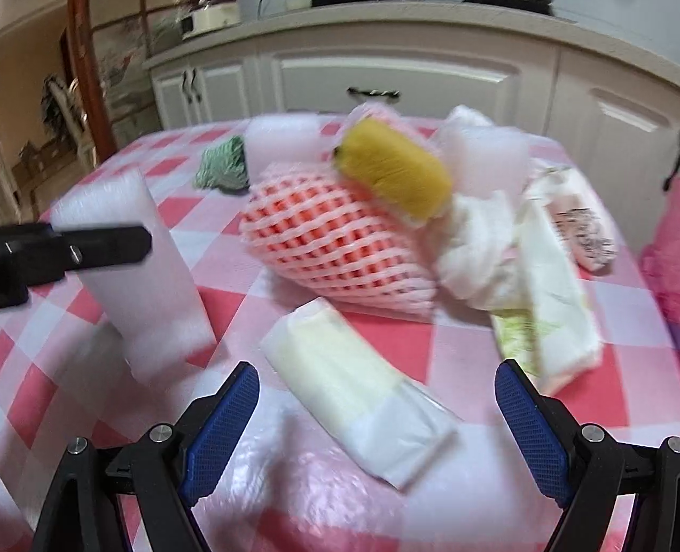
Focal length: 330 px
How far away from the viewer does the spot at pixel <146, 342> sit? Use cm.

14.6

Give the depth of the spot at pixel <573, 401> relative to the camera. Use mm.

125

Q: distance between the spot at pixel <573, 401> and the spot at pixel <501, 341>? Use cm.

5.2

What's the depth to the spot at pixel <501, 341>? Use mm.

149

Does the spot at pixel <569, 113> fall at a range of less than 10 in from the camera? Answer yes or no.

No

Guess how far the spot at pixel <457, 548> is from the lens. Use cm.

9.0

